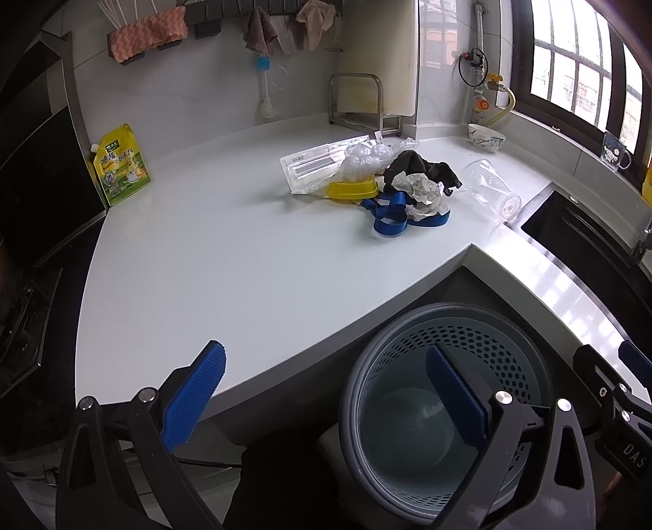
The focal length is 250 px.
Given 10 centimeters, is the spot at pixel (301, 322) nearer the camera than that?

no

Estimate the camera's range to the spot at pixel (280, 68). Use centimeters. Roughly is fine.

48 centimeters

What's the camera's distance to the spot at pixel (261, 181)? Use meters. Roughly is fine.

0.39 meters

